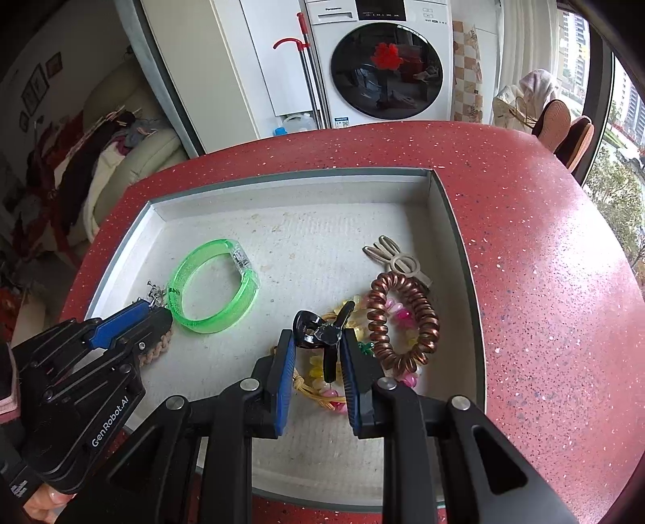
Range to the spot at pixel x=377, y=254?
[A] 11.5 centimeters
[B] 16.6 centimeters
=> [B] 16.6 centimeters
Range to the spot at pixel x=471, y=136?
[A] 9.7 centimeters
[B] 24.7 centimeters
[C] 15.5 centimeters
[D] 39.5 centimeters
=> [B] 24.7 centimeters
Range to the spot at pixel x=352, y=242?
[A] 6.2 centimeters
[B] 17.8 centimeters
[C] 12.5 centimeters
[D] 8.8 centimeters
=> [B] 17.8 centimeters
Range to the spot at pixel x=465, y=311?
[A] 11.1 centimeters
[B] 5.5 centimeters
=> [A] 11.1 centimeters
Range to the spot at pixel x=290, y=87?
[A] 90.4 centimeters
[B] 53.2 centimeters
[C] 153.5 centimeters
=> [A] 90.4 centimeters
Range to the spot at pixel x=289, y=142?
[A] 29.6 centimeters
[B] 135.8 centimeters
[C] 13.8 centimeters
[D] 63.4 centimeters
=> [A] 29.6 centimeters
